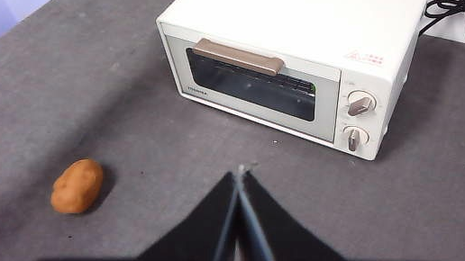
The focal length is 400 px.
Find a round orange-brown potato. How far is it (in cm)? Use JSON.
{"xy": [77, 187], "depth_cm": 61.1}
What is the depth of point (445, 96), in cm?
73.1
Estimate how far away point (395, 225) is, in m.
0.581
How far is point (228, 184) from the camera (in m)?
0.118
